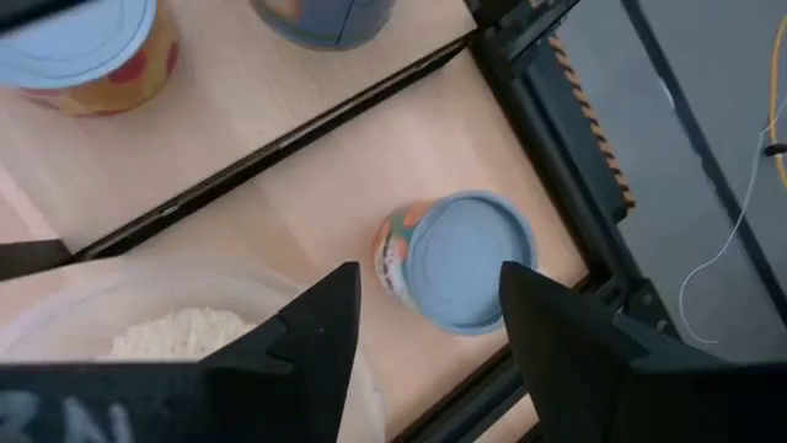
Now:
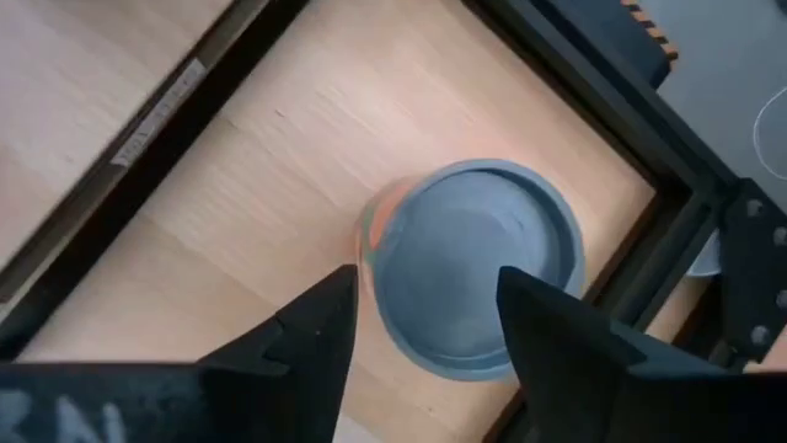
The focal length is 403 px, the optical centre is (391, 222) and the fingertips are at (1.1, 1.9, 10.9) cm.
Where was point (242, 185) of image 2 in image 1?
[324, 178]
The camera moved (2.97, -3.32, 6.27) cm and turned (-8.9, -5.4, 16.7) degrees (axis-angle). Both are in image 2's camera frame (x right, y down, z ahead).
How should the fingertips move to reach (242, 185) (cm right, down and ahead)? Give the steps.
Match in image 1: (324, 178)
Lens distortion: small
Without the rotation = (324, 178) rotated by (8.9, 5.4, -16.7) degrees = (342, 131)
Disparity in x = 342 - 242 = 100 px
Pixels from centre = 342 - 391 = -49 px
Depth = (focal length · move right - pixels from centre · move ahead) / disparity = (403 · 2.97 - (-49) · 6.27) / 100 = (1196.91 - (-307.23)) / 100 = 1504.14 / 100 = 15.0 cm
Right of the camera = (x - centre x) · depth / focal length = (242 - 391) · 15.0 / 403 = -5.5 cm
Down from the camera = (y - centre y) · depth / focal length = (185 - 222) · 15.0 / 403 = -1.4 cm
From the fingertips = (right, down, depth) - fingertips = (-5.5, -1.4, 15.0) - (1.1, 1.9, 10.9) = (-6.6, -3.3, 4.1) cm
Between the fingers? no
